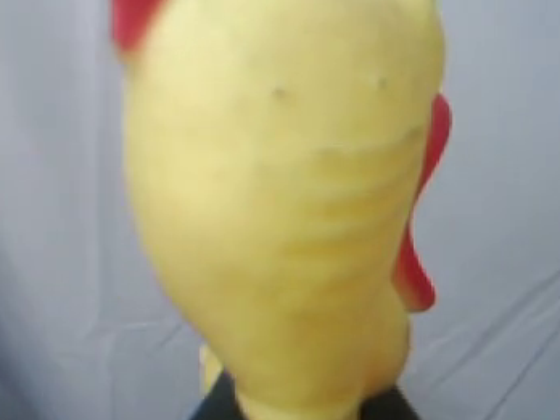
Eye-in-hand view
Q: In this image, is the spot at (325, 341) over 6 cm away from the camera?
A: Yes.
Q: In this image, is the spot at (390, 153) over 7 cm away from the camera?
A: Yes.
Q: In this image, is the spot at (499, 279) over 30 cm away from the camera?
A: Yes.
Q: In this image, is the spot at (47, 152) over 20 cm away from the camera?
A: Yes.
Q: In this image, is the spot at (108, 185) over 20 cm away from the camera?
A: Yes.
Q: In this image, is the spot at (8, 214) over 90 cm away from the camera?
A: No.
